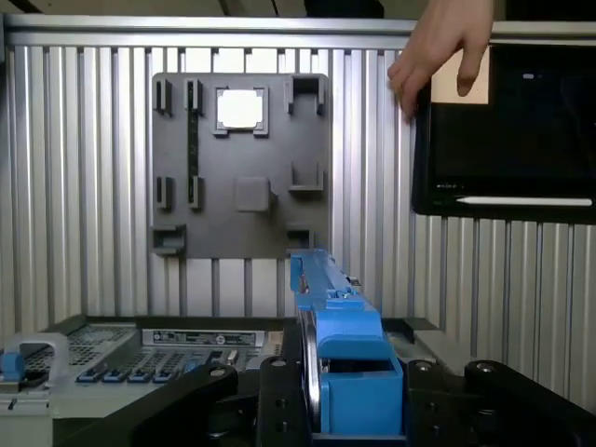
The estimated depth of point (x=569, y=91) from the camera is 428 millimetres.
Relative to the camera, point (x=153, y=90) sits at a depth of 404 millimetres.
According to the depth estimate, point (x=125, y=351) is 379 millimetres from the camera.
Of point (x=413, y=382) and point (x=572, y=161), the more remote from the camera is point (x=572, y=161).
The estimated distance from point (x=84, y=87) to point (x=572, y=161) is 590 millimetres.
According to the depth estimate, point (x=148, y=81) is 434 millimetres from the camera.
